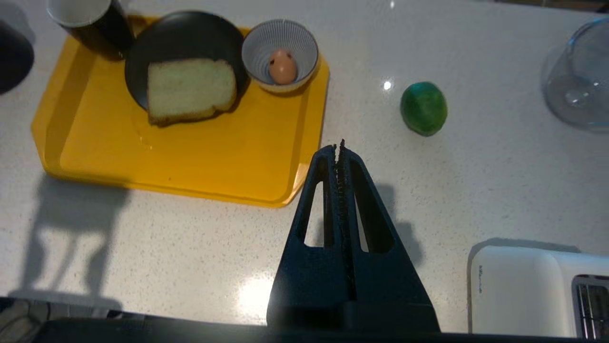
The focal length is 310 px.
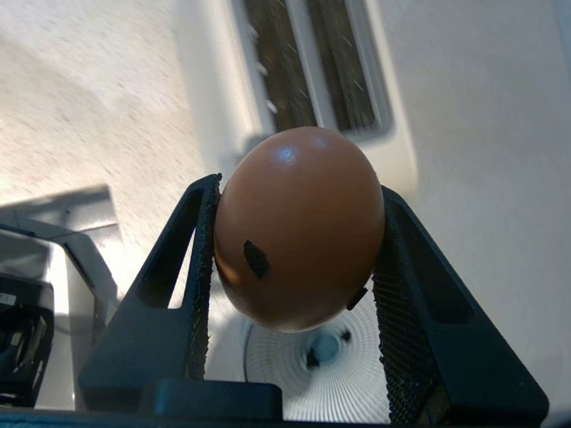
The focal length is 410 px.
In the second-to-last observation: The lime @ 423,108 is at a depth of 44 centimeters.
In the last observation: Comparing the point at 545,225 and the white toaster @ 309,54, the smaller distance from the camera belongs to the white toaster @ 309,54.
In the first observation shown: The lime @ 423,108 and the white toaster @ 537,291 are 26 centimeters apart.
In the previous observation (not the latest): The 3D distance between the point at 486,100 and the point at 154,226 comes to 57 centimeters.
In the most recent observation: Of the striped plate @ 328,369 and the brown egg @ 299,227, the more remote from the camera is the striped plate.
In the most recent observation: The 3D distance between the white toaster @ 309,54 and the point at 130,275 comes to 25 centimeters.
